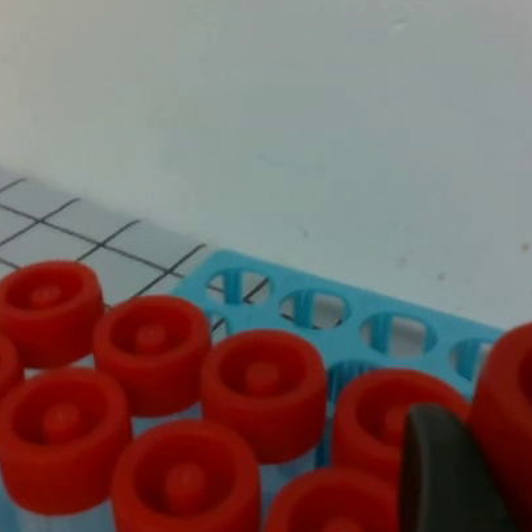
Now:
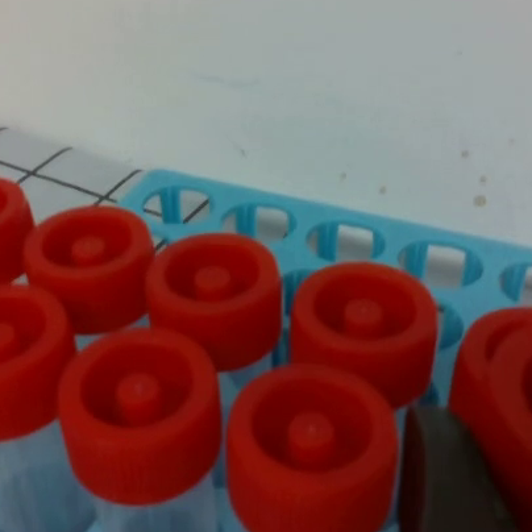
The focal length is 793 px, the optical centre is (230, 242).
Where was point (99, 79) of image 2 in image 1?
[170, 160]
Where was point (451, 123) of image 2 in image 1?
[511, 217]
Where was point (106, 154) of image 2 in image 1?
[172, 228]
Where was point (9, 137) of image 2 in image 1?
[82, 208]
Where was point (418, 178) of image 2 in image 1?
[477, 267]
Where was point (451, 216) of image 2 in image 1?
[509, 306]
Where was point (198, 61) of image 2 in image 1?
[265, 147]
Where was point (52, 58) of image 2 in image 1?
[126, 138]
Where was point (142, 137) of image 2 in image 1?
[208, 214]
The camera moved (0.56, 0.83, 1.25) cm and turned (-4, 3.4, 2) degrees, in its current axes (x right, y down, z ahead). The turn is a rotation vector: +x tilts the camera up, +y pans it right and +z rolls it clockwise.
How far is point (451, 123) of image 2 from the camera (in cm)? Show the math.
In image 1: (511, 217)
Lens distortion: small
Corrected for the turn = (511, 217) rotated by (4, -3.4, -2) degrees = (458, 154)
Disparity in y = 154 − 123 = 31 px
Pixels from centre = 154 − 242 = -88 px
Depth = (focal length × move down − pixels from centre × move ahead) ÷ disparity = (793 × 0.83 − (-88) × 1.25) ÷ 31 = (658.19 − (-110)) ÷ 31 = 768.19 ÷ 31 = 24.8 cm
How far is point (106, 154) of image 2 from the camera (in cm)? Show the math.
In image 1: (172, 228)
Lens distortion: small
Corrected for the turn = (172, 228) rotated by (4, -3.4, -2) degrees = (123, 175)
Disparity in y = 175 − 154 = 21 px
Pixels from centre = 175 − 242 = -67 px
Depth = (focal length × move down − pixels from centre × move ahead) ÷ disparity = (793 × 0.83 − (-67) × 1.25) ÷ 21 = (658.19 − (-83.75)) ÷ 21 = 741.94 ÷ 21 = 35.3 cm
